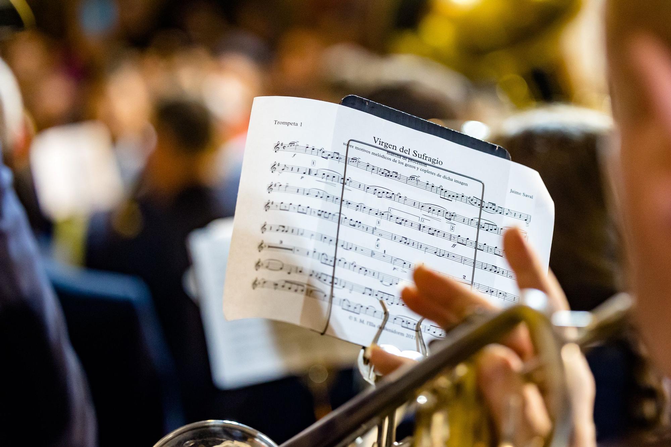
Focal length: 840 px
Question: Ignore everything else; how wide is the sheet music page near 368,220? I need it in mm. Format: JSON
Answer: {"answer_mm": 200}

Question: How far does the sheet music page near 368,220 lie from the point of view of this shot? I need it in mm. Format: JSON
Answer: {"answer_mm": 529}

